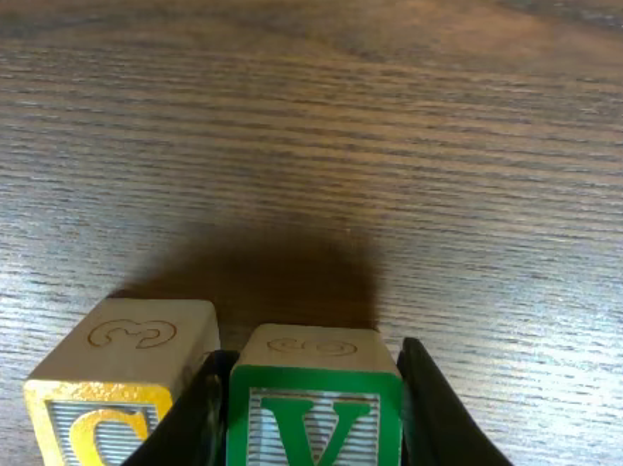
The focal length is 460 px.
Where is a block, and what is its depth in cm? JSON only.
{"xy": [315, 381], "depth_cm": 7.8}
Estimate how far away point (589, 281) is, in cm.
9.9
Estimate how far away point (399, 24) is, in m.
0.086
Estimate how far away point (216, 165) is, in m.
0.099
